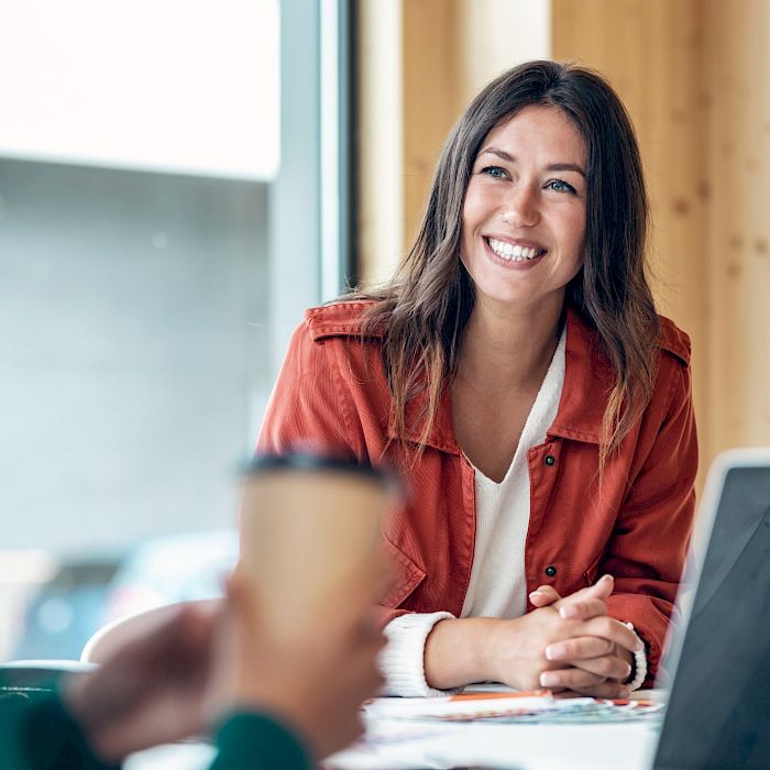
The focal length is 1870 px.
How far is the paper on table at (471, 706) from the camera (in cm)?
142.5
